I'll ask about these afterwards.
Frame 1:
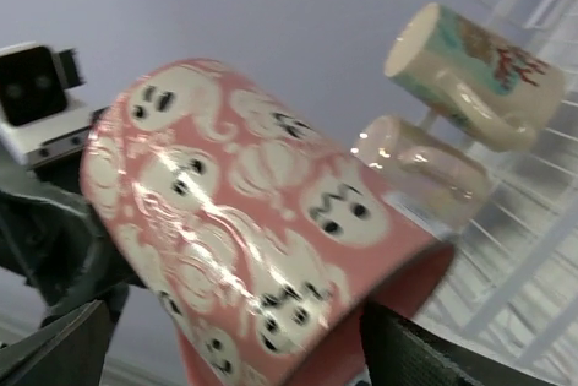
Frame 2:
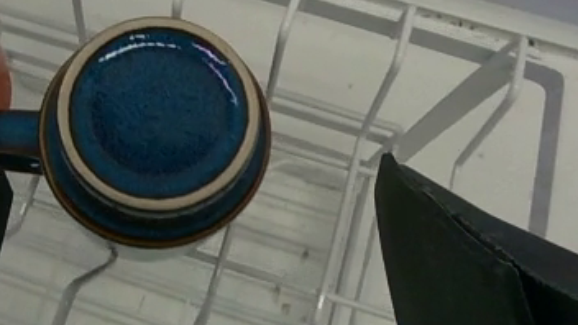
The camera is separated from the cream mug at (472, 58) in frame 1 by 40.9 cm.
